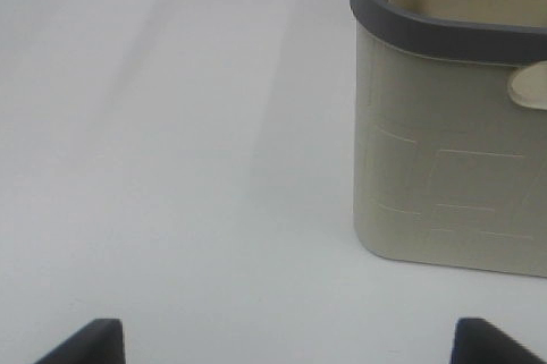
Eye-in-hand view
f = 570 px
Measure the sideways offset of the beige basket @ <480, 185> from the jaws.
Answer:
12.1 centimeters to the right
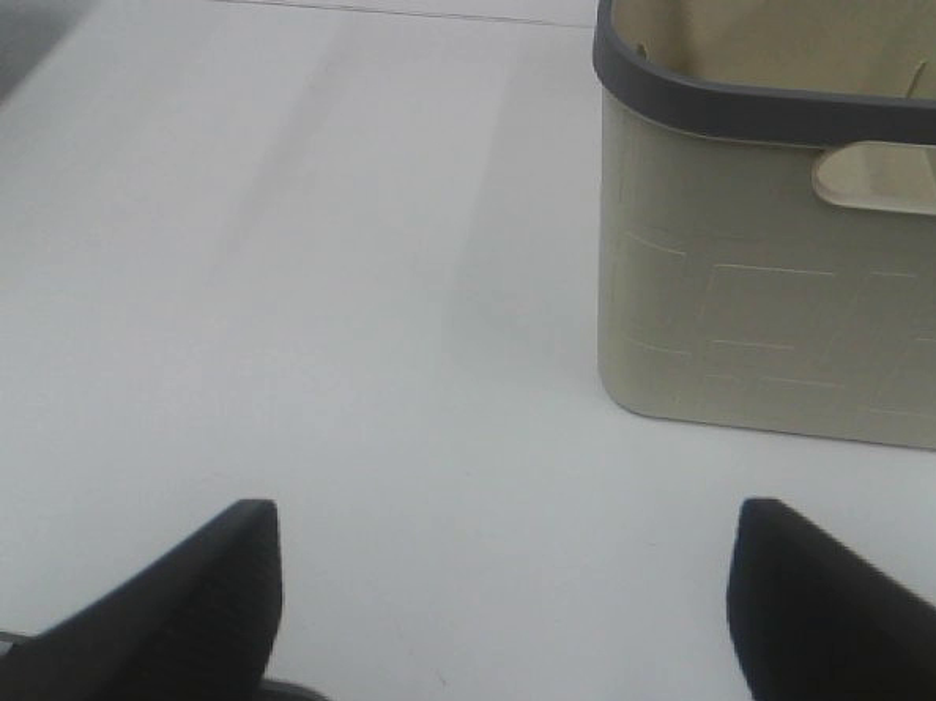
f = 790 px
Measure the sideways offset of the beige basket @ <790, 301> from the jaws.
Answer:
12.5 centimeters to the right
